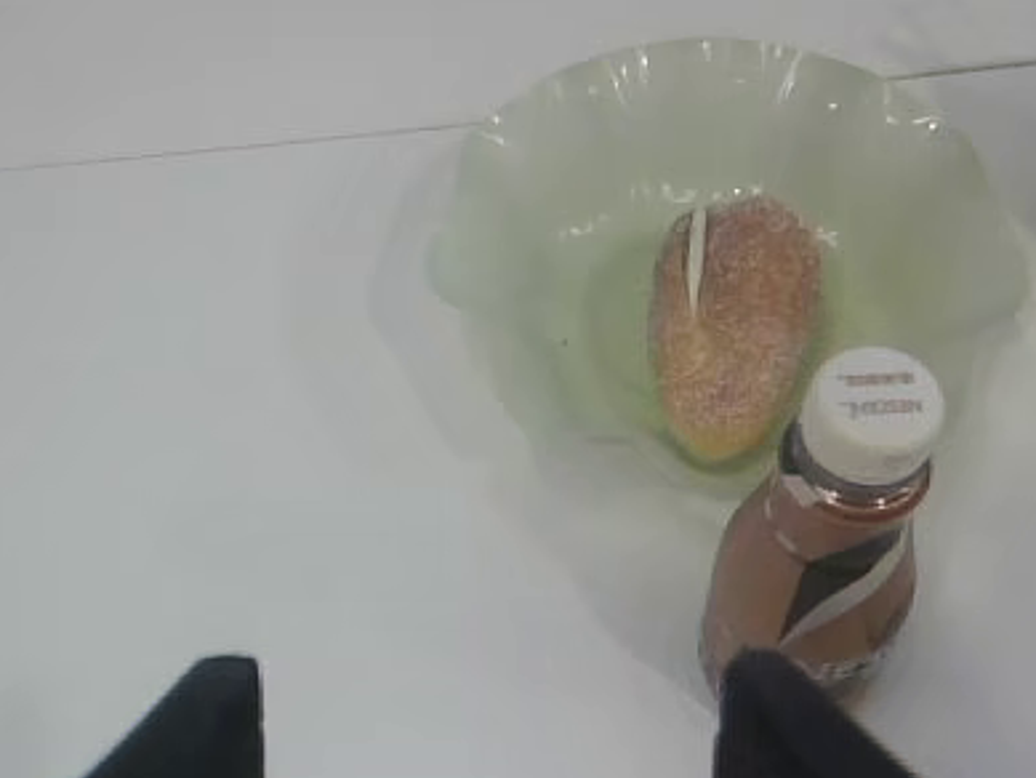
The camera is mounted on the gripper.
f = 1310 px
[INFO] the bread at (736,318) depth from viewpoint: 46.2 cm.
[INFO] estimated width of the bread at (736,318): 5.7 cm.
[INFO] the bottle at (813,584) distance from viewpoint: 35.6 cm.
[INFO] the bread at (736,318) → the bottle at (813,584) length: 13.3 cm.
